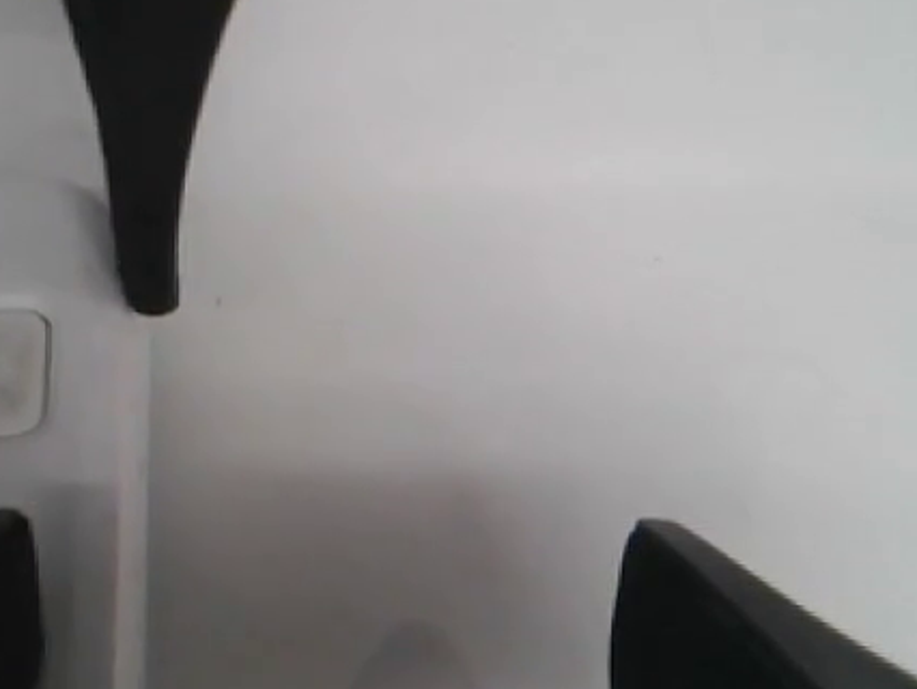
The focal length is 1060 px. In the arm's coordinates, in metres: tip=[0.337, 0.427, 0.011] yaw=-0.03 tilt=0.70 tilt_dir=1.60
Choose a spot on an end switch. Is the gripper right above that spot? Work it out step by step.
End switch: pixel (3, 373)
Where the gripper would land: (328, 660)
Error right in the image ≈ -0.039 m
Error up in the image ≈ 0.031 m
Image right, in the arm's axes = (cos(yaw), sin(yaw)) = (cos(-0.03), sin(-0.03)) = (1.000, -0.030)
Image up, in the arm's axes = (-sin(yaw), cos(yaw)) = (0.030, 1.000)
Move = error right × image right + error up × image up = -0.039 × (1.000, -0.030) + 0.031 × (0.030, 1.000) = (-0.038, 0.032) m
New position = tip + move = (0.337, 0.427) + (-0.038, 0.032) = (0.299, 0.459) m
Length of the move = √((-0.038)² + 0.032²) = 0.050 m
Lined up (within 0.02 m)? 0.050 ≥ 0.02, so no
